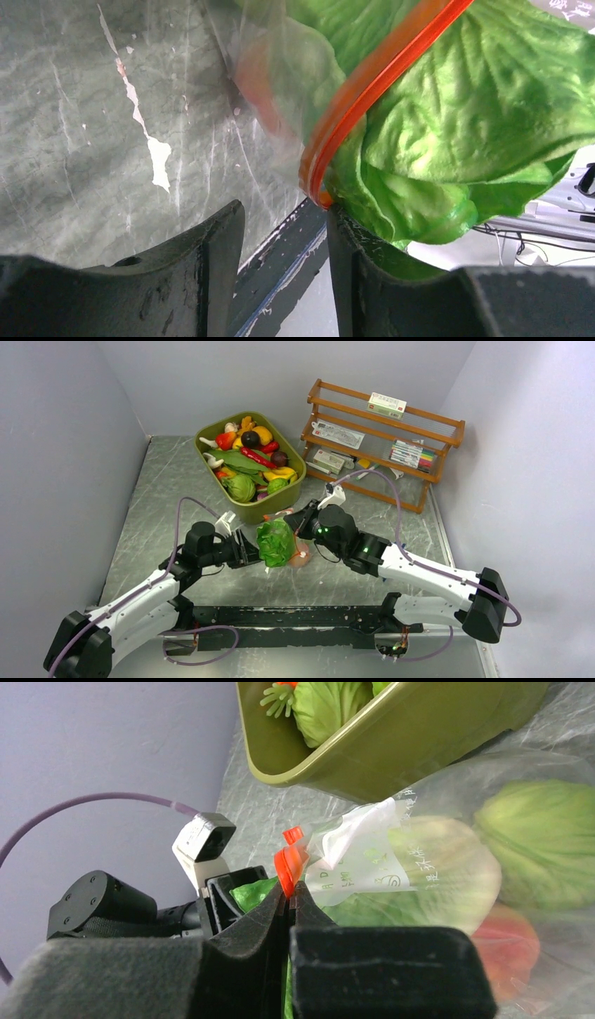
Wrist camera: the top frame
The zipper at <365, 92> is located 7 centimeters from the end effector's fingertips.
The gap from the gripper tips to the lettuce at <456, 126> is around 8 centimeters.
